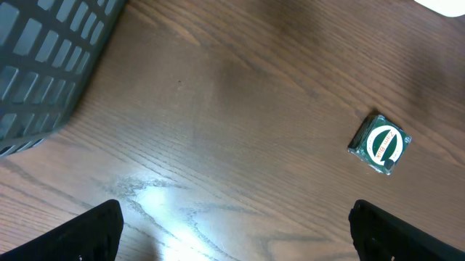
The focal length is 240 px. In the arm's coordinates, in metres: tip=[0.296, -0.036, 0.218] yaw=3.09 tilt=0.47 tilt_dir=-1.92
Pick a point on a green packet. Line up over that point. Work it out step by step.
Green packet: pixel (378, 145)
Where the gripper would land: (208, 153)
Gap right in the image: about 0.235 m
Gap up in the image: about 0.014 m
Image right, in the arm's axes = (cos(yaw), sin(yaw)) = (cos(3.09), sin(3.09)) = (-0.999, 0.052)
Image up, in the arm's axes = (-sin(yaw), cos(yaw)) = (-0.052, -0.999)
Move = gap right * image right + gap up * image up = 0.235 * (-0.999, 0.052) + 0.014 * (-0.052, -0.999) = (-0.235, -0.002) m
New position = tip + move = (0.296, -0.036) + (-0.235, -0.002) = (0.061, -0.038) m
Distance to move = sqrt((-0.235)^2 + (-0.002)^2) = 0.235 m
Already lined up (within 0.02 m)? 0.235 >= 0.02, so no
